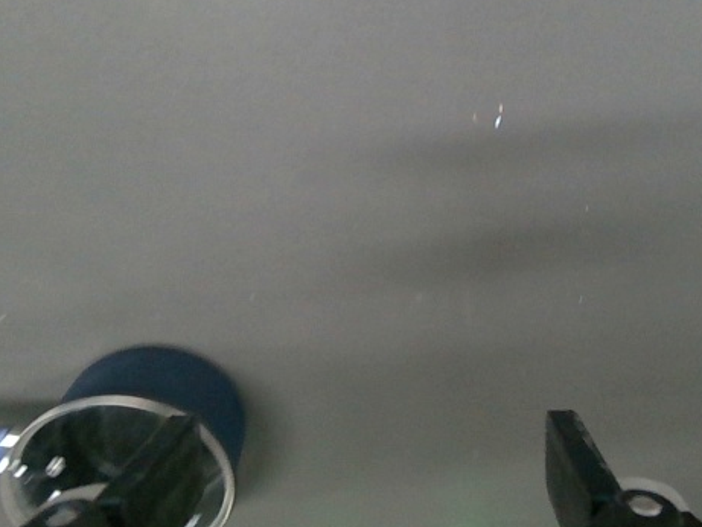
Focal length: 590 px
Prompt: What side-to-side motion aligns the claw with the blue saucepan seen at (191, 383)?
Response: 17.7cm left.

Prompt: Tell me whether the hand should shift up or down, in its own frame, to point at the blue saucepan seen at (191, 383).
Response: Down.

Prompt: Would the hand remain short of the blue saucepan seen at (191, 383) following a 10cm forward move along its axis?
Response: Yes.

